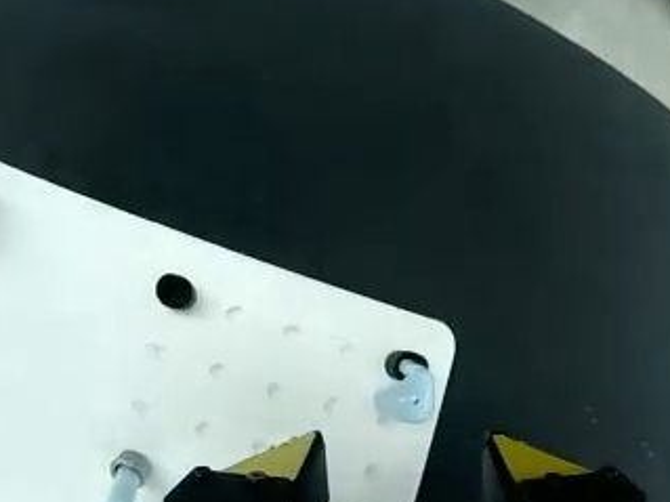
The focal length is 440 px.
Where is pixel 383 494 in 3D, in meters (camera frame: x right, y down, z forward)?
(0.015, 0.087, 0.141)

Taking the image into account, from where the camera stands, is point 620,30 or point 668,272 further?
point 620,30

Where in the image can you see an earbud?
(404,395)

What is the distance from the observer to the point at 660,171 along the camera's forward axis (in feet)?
0.72

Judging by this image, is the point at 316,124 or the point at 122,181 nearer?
the point at 122,181

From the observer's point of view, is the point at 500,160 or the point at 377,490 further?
the point at 500,160

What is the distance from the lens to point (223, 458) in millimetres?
133

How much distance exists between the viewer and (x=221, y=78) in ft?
0.55

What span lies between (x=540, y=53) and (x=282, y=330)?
20.1 centimetres

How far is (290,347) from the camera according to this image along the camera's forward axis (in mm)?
145

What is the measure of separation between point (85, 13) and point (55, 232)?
10.6 centimetres

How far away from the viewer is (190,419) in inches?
5.25

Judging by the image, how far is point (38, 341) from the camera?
12.7 centimetres

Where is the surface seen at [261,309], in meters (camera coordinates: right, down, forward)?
(-0.025, 0.019, 0.145)

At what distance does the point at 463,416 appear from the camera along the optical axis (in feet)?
0.53

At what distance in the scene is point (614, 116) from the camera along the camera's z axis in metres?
0.22

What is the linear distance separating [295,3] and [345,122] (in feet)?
0.22
